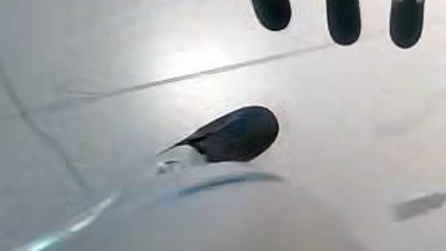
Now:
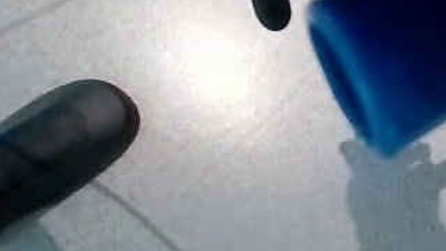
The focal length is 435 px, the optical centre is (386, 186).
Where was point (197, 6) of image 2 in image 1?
[327, 84]
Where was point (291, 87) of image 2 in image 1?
[370, 142]
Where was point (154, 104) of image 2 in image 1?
[292, 136]
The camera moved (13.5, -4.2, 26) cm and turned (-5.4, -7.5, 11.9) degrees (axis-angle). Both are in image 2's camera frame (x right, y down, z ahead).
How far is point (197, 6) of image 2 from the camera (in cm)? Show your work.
In image 1: (327, 84)
Lens distortion: small
With the camera's turn undone = (327, 84) rotated by (5.4, 7.5, -11.9) degrees = (359, 50)
Parallax in x = 359 - 197 = 162 px
Pixels from centre = 359 - 386 = -27 px
Depth = (focal length × move right - pixels from centre × move ahead) / parallax = (435 × 13.5 - (-27) × 26) / 162 = (5872.5 - (-702)) / 162 = 6574.5 / 162 = 40.6 cm
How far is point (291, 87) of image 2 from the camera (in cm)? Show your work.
In image 1: (370, 142)
Lens distortion: small
With the camera's turn undone = (370, 142) rotated by (5.4, 7.5, -11.9) degrees = (414, 99)
Parallax in x = 414 - 291 = 123 px
Pixels from centre = 414 - 386 = 28 px
Depth = (focal length × move right - pixels from centre × move ahead) / parallax = (435 × 13.5 - 28 × 26) / 123 = (5872.5 - 728) / 123 = 5144.5 / 123 = 41.8 cm
